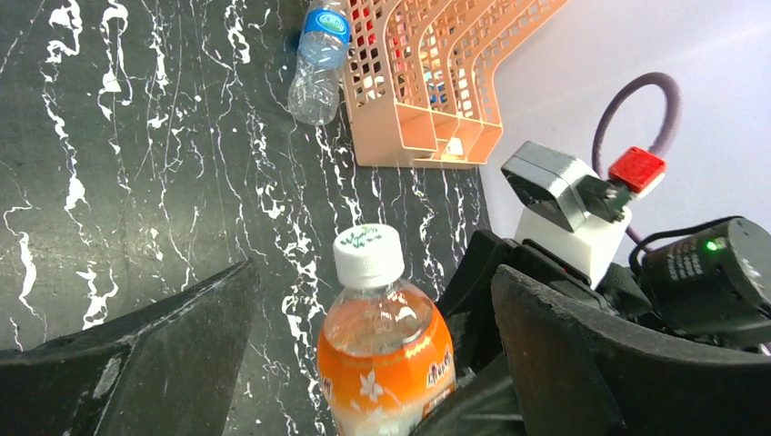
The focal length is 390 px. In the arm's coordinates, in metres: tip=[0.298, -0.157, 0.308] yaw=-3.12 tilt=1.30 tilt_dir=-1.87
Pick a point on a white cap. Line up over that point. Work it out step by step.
White cap: at (367, 245)
Going straight down, the gripper lands at: (128, 306)
Error right in the image ~ 0.010 m
Error up in the image ~ 0.014 m
Image right, in the arm's axes = (cos(yaw), sin(yaw)) = (cos(-3.12), sin(-3.12)) = (-1.000, -0.022)
Image up, in the arm's axes = (-sin(yaw), cos(yaw)) = (0.022, -1.000)
Move = error right * image right + error up * image up = 0.010 * (-1.000, -0.022) + 0.014 * (0.022, -1.000) = (-0.010, -0.014) m
Target = tip + move = (0.298, -0.157) + (-0.010, -0.014) = (0.288, -0.171) m
Length of the move = sqrt((-0.010)**2 + (-0.014)**2) = 0.017 m
Lined up before the move (within 0.02 m)? 0.017 < 0.02, so yes
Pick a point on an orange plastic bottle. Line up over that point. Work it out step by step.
Orange plastic bottle: at (386, 367)
Going straight down, the gripper lands at: (128, 306)
Error right in the image ~ 0.028 m
Error up in the image ~ -0.037 m
Image right, in the arm's axes = (cos(yaw), sin(yaw)) = (cos(-3.12), sin(-3.12)) = (-1.000, -0.022)
Image up, in the arm's axes = (-sin(yaw), cos(yaw)) = (0.022, -1.000)
Move = error right * image right + error up * image up = 0.028 * (-1.000, -0.022) + (-0.037) * (0.022, -1.000) = (-0.029, 0.036) m
Target = tip + move = (0.298, -0.157) + (-0.029, 0.036) = (0.269, -0.121) m
Length of the move = sqrt((-0.029)**2 + 0.036**2) = 0.046 m
Lined up before the move (within 0.02 m)? 0.046 >= 0.02, so no
